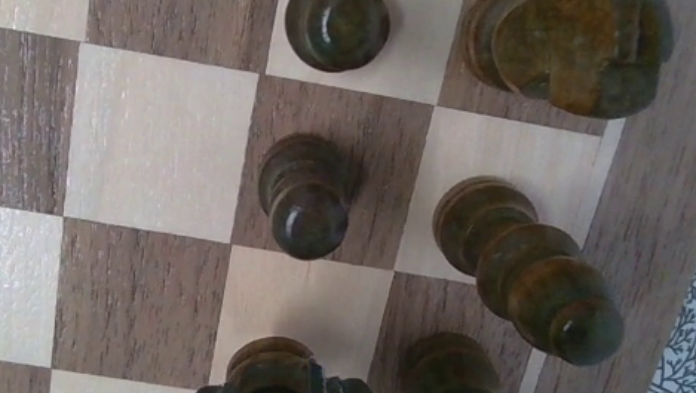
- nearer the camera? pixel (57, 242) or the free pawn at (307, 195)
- the free pawn at (307, 195)
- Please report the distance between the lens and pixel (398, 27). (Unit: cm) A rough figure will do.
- roughly 11cm
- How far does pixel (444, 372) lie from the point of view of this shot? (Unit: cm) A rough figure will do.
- roughly 12cm
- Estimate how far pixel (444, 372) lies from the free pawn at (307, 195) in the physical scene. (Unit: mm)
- roughly 48mm
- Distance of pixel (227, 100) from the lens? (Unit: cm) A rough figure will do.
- roughly 11cm
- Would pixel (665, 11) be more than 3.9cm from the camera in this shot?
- yes
